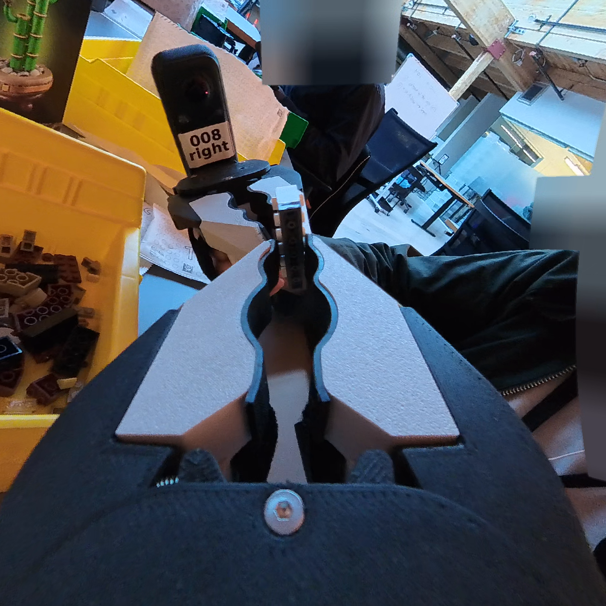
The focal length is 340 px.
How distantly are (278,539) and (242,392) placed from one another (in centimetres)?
2.9

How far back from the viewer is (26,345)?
215 mm

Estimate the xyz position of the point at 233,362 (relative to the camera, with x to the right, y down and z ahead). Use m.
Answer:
(-0.016, 0.013, 0.080)

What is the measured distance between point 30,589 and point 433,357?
7.8 centimetres

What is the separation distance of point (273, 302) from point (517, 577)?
38.9 centimetres

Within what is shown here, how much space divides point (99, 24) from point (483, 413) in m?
1.004

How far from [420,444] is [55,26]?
1.435 feet

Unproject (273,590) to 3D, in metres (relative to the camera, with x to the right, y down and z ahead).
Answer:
(-0.004, 0.036, 0.046)

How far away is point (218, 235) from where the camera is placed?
180mm

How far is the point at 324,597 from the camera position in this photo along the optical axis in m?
0.046

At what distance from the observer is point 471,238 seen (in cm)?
189.7

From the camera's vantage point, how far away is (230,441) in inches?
2.90

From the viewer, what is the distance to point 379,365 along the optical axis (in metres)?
0.080

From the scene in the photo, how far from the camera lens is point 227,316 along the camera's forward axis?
9.3 cm

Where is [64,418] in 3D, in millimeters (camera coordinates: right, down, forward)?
(-47, 22, 69)

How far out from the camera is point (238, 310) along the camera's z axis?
95 mm

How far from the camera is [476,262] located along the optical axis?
45.8cm
